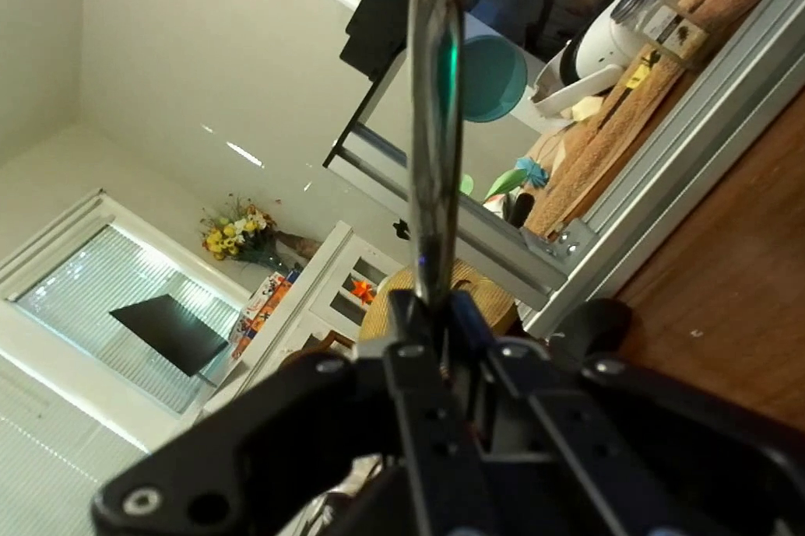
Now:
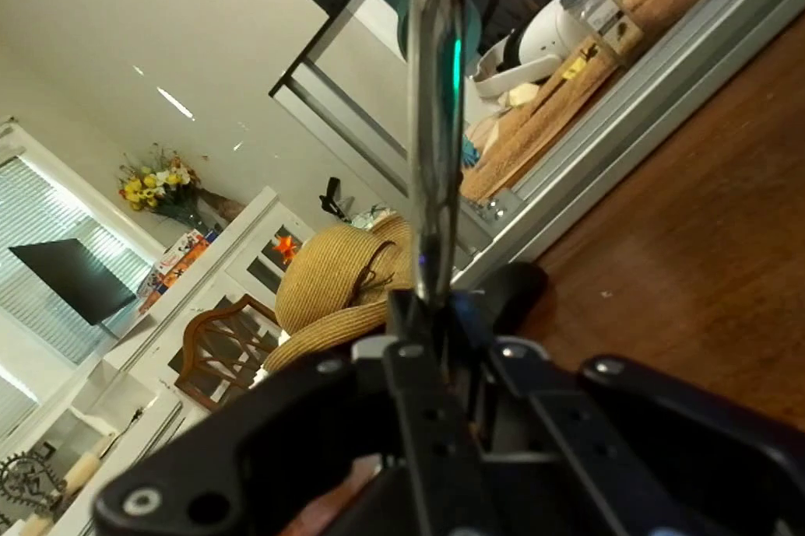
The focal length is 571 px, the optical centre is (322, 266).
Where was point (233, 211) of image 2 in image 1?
[311, 248]
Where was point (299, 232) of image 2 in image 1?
[377, 261]
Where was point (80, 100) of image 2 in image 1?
[158, 164]
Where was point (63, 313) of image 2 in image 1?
[163, 366]
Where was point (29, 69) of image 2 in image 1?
[111, 142]
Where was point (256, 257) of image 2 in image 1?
[338, 291]
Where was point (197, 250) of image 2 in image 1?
[280, 291]
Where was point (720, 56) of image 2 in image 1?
[793, 59]
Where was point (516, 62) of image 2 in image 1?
[575, 76]
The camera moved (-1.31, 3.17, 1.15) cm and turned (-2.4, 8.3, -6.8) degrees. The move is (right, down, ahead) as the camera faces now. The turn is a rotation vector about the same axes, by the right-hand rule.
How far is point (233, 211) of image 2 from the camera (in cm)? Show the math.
In image 1: (311, 248)
Lens distortion: small
With the camera's turn undone = (311, 248) rotated by (2.4, -8.3, 6.8) degrees = (231, 217)
Parallax in y = 217 - 211 = 6 px, too small to triangulate
Depth ≈ 256.6 cm
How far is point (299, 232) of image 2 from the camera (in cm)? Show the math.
In image 1: (377, 261)
Lens distortion: small
With the camera's turn undone = (377, 261) rotated by (2.4, -8.3, 6.8) degrees = (296, 239)
Parallax in y = 239 - 232 = 7 px, too small to triangulate
Depth ≈ 242.5 cm
